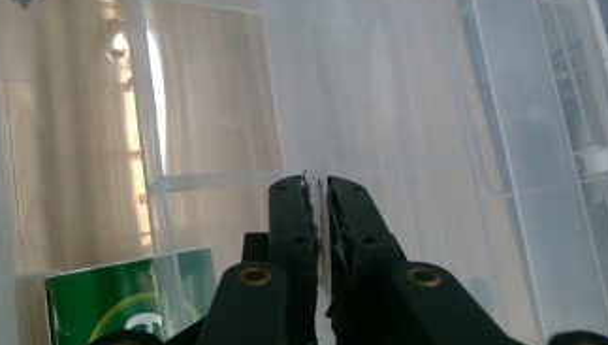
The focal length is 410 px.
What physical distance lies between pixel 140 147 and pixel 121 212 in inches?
1.80

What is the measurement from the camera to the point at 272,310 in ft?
0.207

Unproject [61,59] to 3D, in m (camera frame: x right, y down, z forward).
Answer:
(-0.158, -0.074, 0.258)

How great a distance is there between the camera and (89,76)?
26.5cm

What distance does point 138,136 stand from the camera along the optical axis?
0.899 feet

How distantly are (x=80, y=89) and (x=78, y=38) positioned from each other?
0.120 ft

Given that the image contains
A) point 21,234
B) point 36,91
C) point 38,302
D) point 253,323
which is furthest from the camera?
point 36,91

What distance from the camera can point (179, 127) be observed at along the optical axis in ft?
0.902

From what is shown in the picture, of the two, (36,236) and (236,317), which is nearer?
(236,317)

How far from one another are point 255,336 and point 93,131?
0.245 metres

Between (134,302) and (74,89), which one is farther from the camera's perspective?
(74,89)

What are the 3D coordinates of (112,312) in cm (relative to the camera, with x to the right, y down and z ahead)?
(-8.4, 6.1, 17.2)

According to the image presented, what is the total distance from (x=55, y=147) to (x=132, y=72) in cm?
7.1

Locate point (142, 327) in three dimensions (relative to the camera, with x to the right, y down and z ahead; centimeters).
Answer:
(-7.3, 6.9, 17.7)

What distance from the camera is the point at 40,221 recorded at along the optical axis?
0.756 ft

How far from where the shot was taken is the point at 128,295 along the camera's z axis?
0.177m

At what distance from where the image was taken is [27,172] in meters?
0.233

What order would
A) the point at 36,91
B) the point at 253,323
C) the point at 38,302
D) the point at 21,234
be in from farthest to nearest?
the point at 36,91
the point at 21,234
the point at 38,302
the point at 253,323

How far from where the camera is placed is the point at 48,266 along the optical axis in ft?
0.745

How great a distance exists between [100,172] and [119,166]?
0.49 inches

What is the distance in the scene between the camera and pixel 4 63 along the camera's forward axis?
0.240 m

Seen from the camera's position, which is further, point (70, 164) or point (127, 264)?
point (70, 164)
